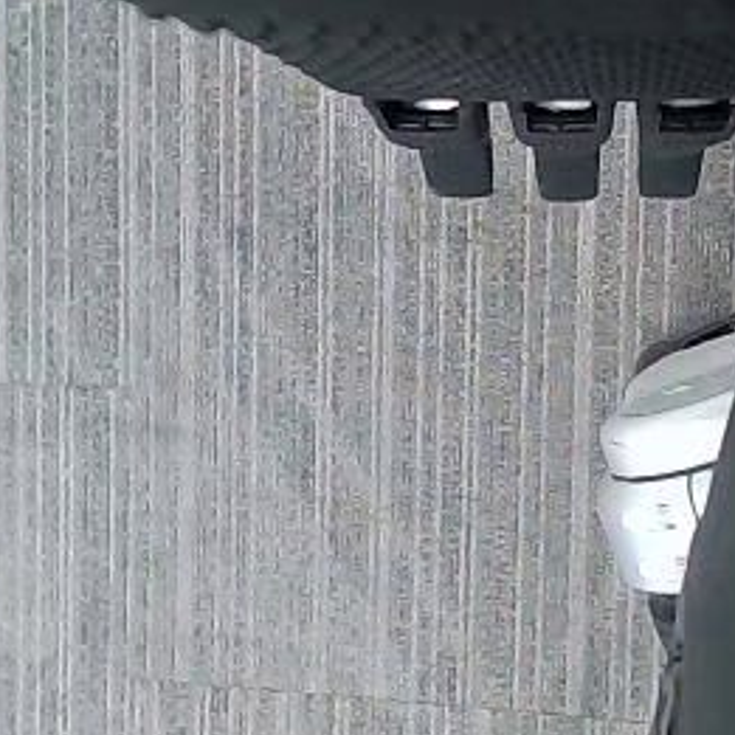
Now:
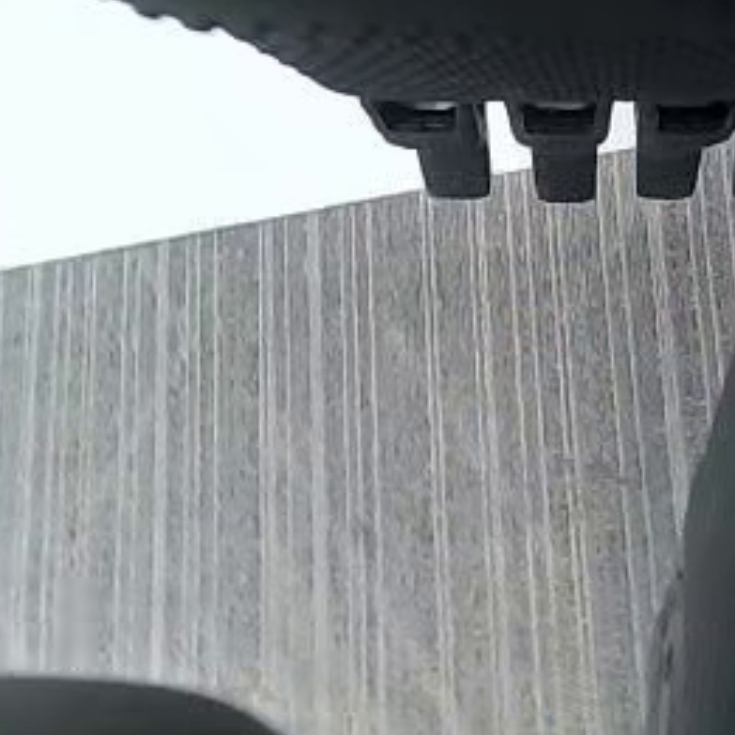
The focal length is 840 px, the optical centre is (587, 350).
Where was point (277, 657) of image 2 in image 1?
[139, 356]
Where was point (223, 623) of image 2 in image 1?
[78, 317]
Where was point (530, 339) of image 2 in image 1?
hidden
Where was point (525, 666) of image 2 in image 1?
[408, 384]
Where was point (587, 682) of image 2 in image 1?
[469, 405]
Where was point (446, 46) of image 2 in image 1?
on the gripper
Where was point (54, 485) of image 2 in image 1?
out of view
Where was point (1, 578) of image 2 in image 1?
out of view
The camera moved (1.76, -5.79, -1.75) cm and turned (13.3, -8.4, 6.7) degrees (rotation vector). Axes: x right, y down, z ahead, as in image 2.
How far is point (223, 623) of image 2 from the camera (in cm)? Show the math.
Match in image 1: (78, 317)
Lens distortion: small
Corrected for the turn = (78, 317) rotated by (-13.3, 8.4, -6.7) degrees = (234, 560)
Disparity in y = 560 - 623 = -63 px
Pixels from centre = 560 - 350 = 210 px
Depth = (focal length · move down - pixels from centre · move ahead) / disparity = (840 · (-5.79) - 210 · (-1.75)) / (-63) = (-4863.6 - (-367.5)) / (-63) = -4496.1 / (-63) = 71.4 cm
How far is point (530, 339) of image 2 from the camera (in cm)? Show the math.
Match in image 1: hidden, so can't triangulate
Depth ≈ 69.3 cm
